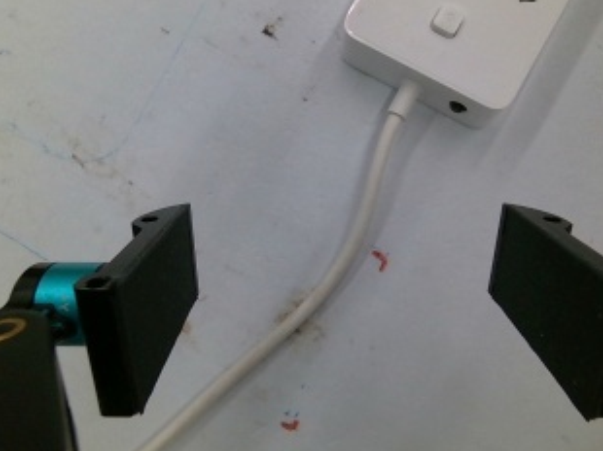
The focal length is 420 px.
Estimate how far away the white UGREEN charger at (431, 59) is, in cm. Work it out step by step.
Actual size ≈ 8.9 cm
Edge pixels: (345, 59), (535, 59)
Size in pixels = 535 − 345 = 190 px
Depth = focal length × actual size ÷ size in pixels = 420 × 8.9 ÷ 190 = 19.7 cm
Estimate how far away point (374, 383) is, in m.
0.216
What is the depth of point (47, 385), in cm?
5.5
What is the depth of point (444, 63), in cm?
19.3
